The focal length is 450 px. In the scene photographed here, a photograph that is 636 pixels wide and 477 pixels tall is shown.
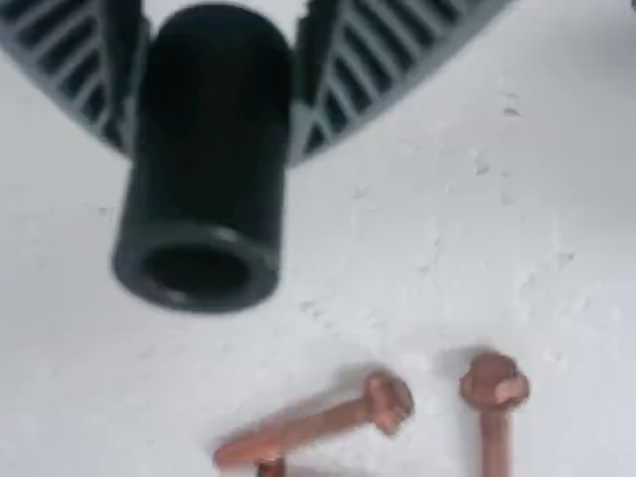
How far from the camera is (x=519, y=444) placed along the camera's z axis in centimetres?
21.1

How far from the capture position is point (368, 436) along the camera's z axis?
8.69 inches

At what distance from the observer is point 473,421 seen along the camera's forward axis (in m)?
0.22

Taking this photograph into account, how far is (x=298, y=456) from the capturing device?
0.22m

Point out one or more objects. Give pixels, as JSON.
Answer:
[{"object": "black sleeve", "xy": [203, 199]}]

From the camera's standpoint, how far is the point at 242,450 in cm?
21.6
